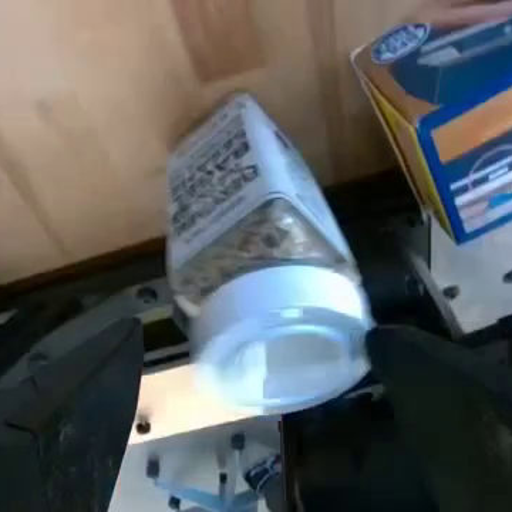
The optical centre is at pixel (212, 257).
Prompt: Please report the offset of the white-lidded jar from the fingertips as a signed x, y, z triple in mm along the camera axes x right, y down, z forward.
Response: [0, -14, -1]

